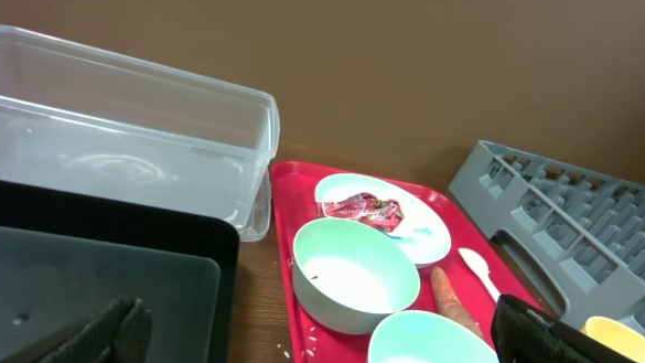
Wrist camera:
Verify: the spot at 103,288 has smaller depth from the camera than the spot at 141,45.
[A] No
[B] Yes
B
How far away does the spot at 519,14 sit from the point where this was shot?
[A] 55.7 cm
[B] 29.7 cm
A
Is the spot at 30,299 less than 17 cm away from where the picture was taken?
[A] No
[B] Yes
A
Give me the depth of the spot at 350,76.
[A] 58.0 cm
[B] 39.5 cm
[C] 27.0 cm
A
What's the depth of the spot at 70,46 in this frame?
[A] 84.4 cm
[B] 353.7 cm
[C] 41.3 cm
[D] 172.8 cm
C
